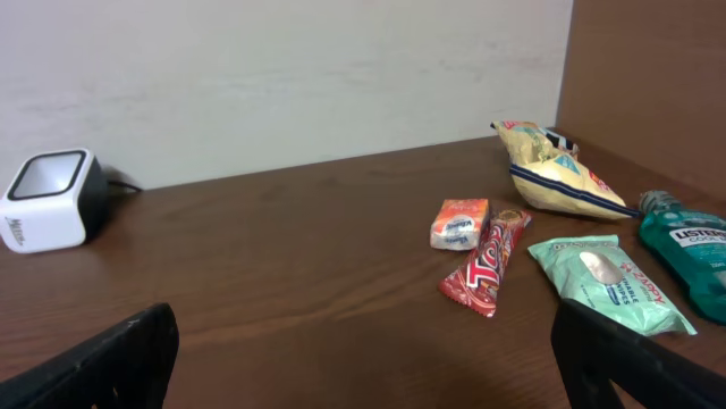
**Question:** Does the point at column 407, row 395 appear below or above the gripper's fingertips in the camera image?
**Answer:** Below

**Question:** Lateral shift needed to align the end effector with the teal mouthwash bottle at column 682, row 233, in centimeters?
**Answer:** Right: 30.4 cm

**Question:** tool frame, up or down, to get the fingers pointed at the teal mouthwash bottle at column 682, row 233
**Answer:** Down

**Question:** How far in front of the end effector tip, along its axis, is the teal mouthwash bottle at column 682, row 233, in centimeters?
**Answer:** Around 23.3 cm

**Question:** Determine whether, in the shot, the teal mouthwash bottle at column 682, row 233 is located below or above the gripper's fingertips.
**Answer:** Above

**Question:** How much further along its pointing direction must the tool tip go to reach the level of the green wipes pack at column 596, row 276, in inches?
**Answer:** Around 7.1 in

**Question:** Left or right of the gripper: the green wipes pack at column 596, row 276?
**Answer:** Right

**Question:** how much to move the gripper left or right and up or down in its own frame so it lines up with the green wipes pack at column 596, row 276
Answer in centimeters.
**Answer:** Right: 19.5 cm; down: 11.0 cm

